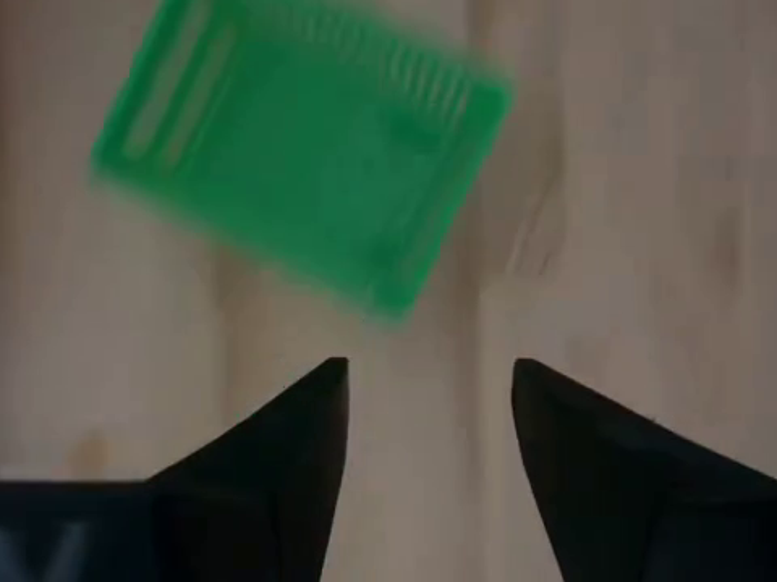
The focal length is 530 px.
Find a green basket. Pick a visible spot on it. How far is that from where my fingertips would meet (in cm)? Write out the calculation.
Where the fingertips would meet: pixel (441, 387), depth: about 11.0 cm
Green basket: pixel (303, 126), depth: about 27.3 cm
Ahead = object depth - fingertip depth = 27.3 - 11.0 = 16.3 cm
Right of the fingertips: about -5.7 cm
Down from the fingertips: about -10.8 cm
Straight-line distance = sqrt(ahead^2 + right^2 + down^2) = sqrt(16.3^2 + (-5.7)^2 + (-10.8)^2) = 20.4 cm
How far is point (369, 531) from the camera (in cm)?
27.9
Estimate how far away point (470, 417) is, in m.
0.28
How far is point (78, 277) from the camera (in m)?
0.27
